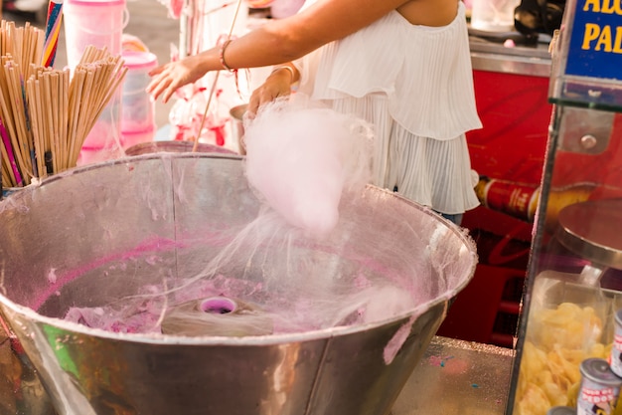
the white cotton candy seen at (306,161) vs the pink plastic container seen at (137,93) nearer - The white cotton candy
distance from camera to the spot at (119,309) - 1.83 m
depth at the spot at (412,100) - 2.11 m
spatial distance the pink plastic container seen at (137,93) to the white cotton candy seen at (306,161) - 0.89 m
